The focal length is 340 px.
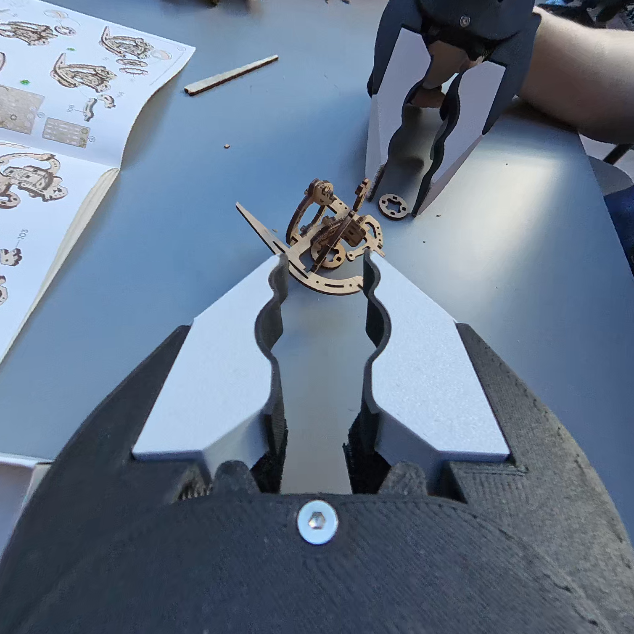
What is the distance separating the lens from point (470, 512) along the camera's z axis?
53 millimetres

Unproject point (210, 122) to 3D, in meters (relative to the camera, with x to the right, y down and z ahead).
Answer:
(-0.076, -0.141, 0.235)

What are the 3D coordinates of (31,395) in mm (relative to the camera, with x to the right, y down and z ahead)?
(-120, 32, 151)

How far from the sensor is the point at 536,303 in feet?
0.746

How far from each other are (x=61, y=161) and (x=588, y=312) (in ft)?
1.144

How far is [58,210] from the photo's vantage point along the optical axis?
0.174 meters

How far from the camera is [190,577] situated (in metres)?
0.049

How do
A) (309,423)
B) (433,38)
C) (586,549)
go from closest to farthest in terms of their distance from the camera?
(586,549) → (309,423) → (433,38)

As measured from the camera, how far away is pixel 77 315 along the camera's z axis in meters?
0.167

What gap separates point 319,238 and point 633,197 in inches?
12.73

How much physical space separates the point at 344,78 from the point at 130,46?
174 millimetres

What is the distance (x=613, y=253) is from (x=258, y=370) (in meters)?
0.321

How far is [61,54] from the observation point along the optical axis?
0.719ft

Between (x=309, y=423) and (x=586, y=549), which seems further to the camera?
(x=309, y=423)

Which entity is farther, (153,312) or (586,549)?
(153,312)

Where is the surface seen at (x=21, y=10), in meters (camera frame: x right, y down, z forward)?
(-0.219, -0.227, 0.237)

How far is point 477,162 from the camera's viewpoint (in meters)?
0.278

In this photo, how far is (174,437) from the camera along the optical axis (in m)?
0.070

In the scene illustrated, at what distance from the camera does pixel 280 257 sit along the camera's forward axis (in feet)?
0.411

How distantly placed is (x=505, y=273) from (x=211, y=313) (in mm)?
213

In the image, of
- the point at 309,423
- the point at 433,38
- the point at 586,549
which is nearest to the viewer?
the point at 586,549

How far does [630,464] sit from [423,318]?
193mm

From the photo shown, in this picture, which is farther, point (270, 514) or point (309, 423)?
point (309, 423)
